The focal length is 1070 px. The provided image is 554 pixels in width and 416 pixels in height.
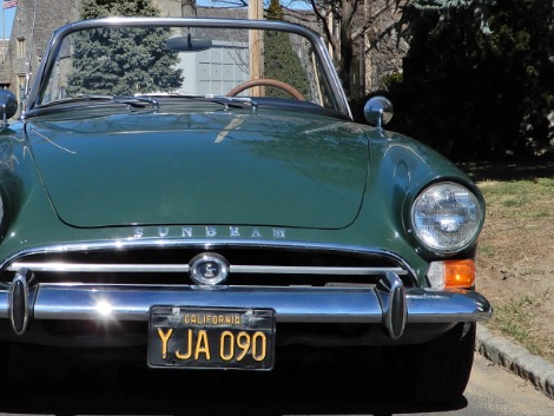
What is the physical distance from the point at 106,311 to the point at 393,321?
0.90m

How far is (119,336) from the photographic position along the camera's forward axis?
3374mm

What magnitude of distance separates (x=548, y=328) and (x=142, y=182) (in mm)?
2468

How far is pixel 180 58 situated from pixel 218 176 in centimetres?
195

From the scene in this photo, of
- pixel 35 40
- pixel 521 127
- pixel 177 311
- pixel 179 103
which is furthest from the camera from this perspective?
pixel 35 40

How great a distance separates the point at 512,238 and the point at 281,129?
374 centimetres

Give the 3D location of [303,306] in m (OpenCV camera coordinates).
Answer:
(0.08, 0.31, 3.34)

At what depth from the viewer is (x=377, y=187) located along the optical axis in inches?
149

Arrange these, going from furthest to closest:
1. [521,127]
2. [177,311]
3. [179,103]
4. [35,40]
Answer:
[35,40] > [521,127] > [179,103] > [177,311]

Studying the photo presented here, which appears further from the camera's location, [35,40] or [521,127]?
[35,40]

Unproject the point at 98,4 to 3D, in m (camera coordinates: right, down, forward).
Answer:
(-6.17, -7.05, 36.26)

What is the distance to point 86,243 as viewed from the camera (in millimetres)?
3391

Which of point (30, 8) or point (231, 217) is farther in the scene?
point (30, 8)

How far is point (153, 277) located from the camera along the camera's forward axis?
344 cm

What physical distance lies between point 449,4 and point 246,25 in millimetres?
5511

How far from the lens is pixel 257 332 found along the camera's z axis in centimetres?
331

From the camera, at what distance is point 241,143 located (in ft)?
13.6

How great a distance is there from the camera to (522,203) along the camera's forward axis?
9.77 meters

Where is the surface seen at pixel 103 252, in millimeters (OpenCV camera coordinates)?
(-560, 144, 3417)

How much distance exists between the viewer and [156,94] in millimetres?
5150

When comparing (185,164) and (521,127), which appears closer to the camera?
(185,164)

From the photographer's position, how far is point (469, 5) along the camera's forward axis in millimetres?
10856

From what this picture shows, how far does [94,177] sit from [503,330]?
2.43 m
